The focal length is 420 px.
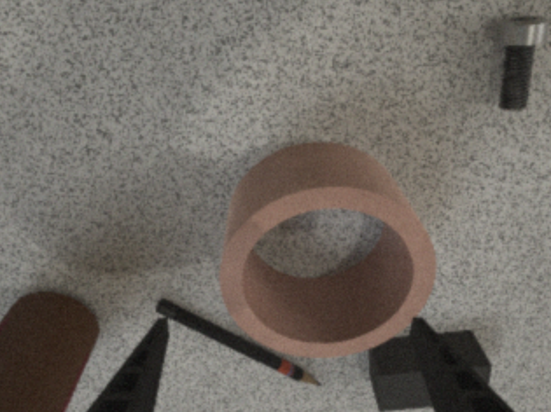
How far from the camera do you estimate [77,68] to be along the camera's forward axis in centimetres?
18.6

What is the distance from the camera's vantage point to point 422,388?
10.32 inches

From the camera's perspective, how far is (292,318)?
221mm

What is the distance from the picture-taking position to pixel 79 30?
0.178m

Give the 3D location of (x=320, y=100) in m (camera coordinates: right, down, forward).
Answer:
(0.021, -0.051, 0.197)

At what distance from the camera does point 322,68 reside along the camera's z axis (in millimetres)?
190

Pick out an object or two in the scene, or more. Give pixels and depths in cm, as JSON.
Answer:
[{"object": "block", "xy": [406, 374], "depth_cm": 25.6}, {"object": "pencil", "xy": [233, 341], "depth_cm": 26.6}, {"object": "bolt", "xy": [518, 58], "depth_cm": 17.7}]

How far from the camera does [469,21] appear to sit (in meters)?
0.181

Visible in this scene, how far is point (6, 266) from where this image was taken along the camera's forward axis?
24.1 cm

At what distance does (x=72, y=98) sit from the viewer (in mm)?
193

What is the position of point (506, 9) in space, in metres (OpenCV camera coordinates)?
(0.100, -0.087, 0.179)
